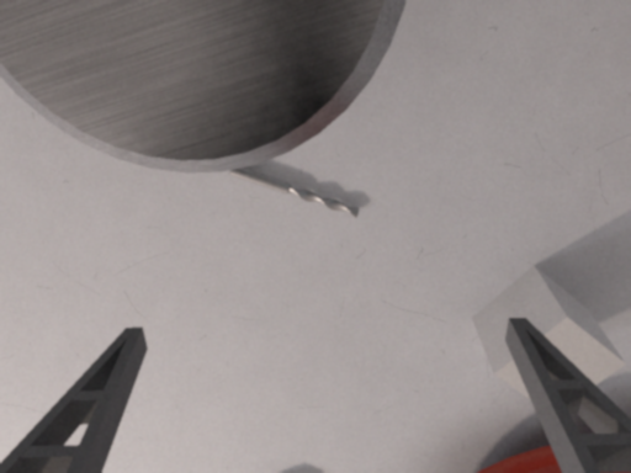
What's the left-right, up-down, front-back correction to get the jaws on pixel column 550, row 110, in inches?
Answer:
Approximately 3.3 inches to the right, 0.9 inches up and 3.9 inches forward.
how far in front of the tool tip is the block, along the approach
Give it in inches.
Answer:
Roughly 2.6 inches ahead of the tips.
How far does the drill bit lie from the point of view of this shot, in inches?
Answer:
That's 8.6 inches.
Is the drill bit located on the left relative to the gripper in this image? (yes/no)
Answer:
Yes
